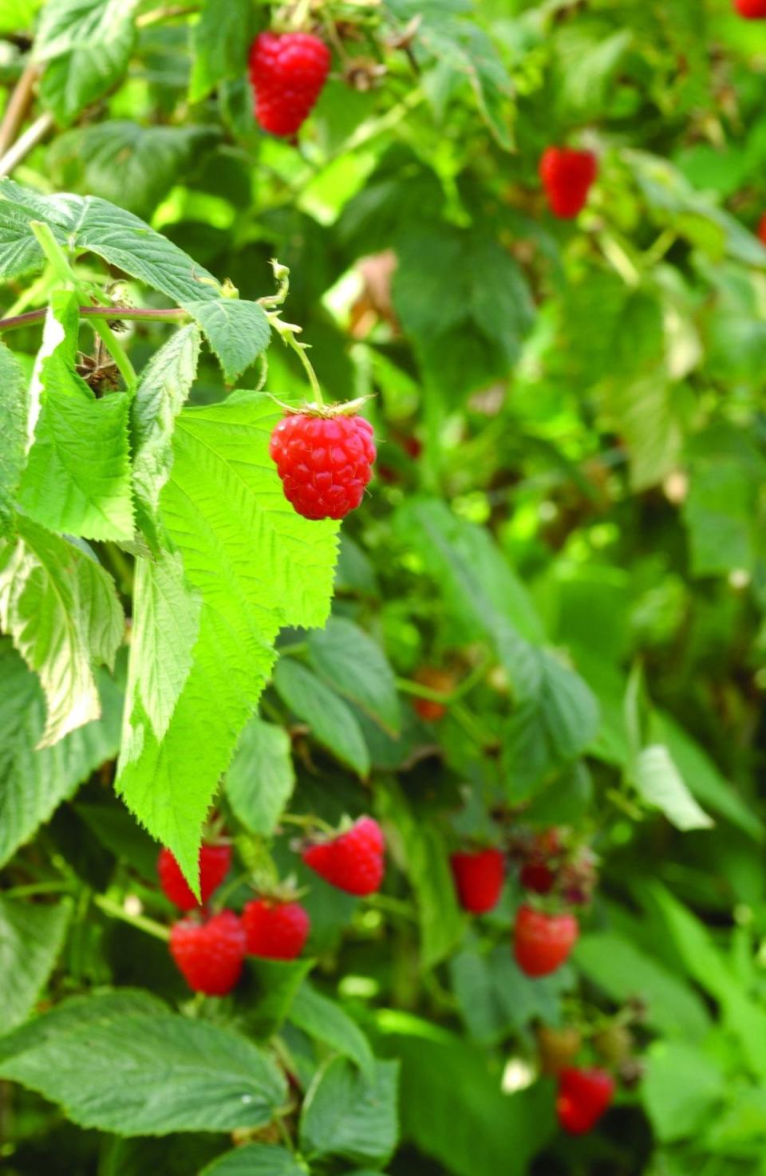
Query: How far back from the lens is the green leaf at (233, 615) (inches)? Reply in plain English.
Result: Along the camera's viewing axis, the green leaf at (233, 615) is 16 inches out.
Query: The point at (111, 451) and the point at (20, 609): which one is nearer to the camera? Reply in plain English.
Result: Between the point at (111, 451) and the point at (20, 609), the one that comes first in depth is the point at (111, 451).
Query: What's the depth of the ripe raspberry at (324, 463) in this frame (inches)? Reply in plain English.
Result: From the viewpoint of this photo, the ripe raspberry at (324, 463) is 15 inches away.
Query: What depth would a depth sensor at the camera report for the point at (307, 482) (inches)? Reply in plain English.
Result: The point at (307, 482) appears at a camera distance of 15 inches.
